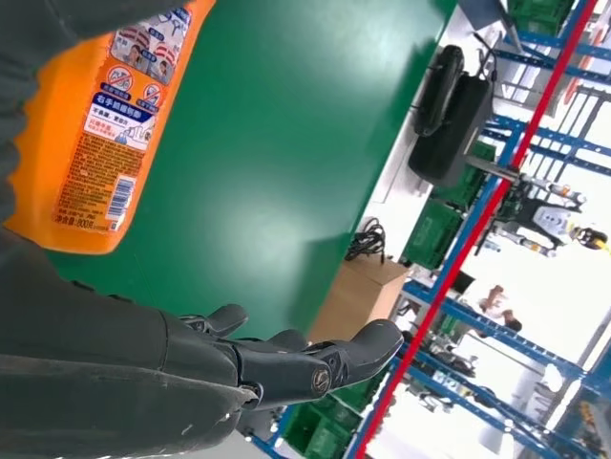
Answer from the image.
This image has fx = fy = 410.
Give the 3D distance separating the spot at column 121, row 91 and the small-print back label @ column 115, row 106. Use centimeters. Approx. 1.0 cm
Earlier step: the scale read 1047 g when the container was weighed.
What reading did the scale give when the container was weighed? The scale read 1047 g.
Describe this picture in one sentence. Dark robotic fingers and an orange bottle with a printed label are seen over a green surface, with a cardboard box, green bins and blue shelving frames in a bright workspace beyond.
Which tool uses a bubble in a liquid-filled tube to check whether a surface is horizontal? A spirit level
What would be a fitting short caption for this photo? Robot hand beside an orange bottle
What is the distance between the camera and the small-print back label @ column 115, row 106? Use centimeters. Approx. 25.2 cm
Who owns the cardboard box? Can't tell from the photo.
